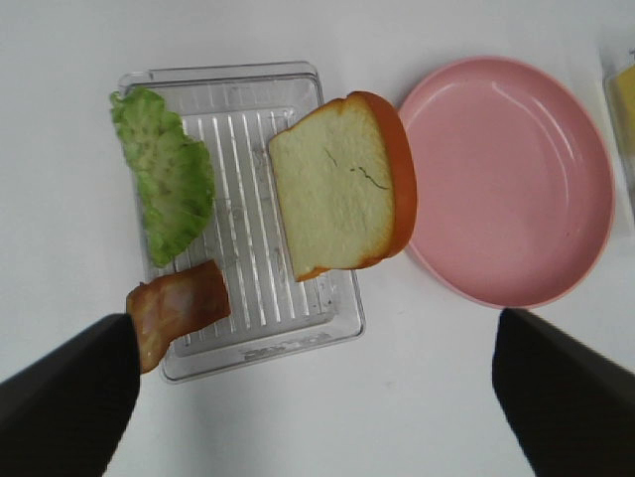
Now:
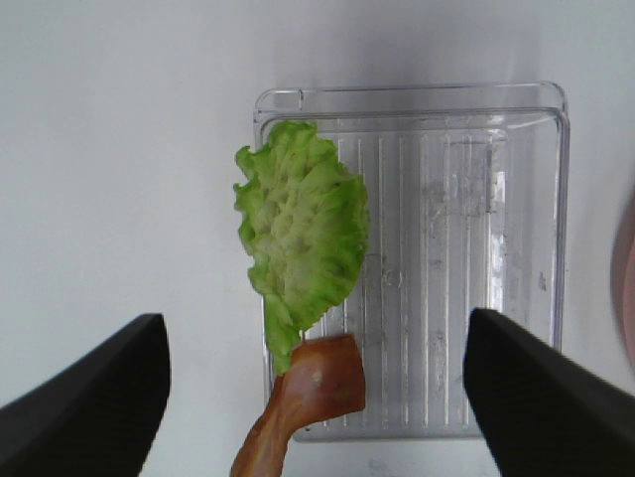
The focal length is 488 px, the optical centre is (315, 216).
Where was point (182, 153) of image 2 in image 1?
[61, 138]
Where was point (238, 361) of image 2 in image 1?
[123, 296]
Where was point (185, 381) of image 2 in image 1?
[77, 320]
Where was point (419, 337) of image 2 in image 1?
[263, 255]
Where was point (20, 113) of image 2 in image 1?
out of view
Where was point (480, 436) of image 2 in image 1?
[320, 323]
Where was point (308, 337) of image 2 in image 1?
[178, 268]
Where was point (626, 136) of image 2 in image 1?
hidden
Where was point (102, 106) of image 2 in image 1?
out of view
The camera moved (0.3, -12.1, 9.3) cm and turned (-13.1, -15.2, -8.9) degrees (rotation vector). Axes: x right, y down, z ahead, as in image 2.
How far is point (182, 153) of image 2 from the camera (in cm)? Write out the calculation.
Same point in image 1: (61, 138)
Lens distortion: small
With the camera's turn undone = (61, 138) rotated by (13.1, 15.2, 8.9) degrees = (220, 2)
Disparity in y = 2 - 153 = -151 px
Pixels from centre = 2 - 216 = -214 px
Depth = (focal length * move down - pixels from centre * move ahead) / disparity = (488 * (-12.1) - (-214) * 9.3) / (-151) = (-5904.8 - (-1990.2)) / (-151) = -3914.6 / (-151) = 25.9 cm
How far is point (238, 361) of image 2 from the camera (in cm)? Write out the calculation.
Same point in image 1: (123, 296)
Lens distortion: small
With the camera's turn undone = (123, 296) rotated by (13.1, 15.2, 8.9) degrees = (261, 163)
Disparity in y = 163 - 361 = -198 px
Pixels from centre = 163 - 216 = -53 px
Depth = (focal length * move down - pixels from centre * move ahead) / disparity = (488 * (-12.1) - (-53) * 9.3) / (-198) = (-5904.8 - (-492.9)) / (-198) = -5411.9 / (-198) = 27.3 cm
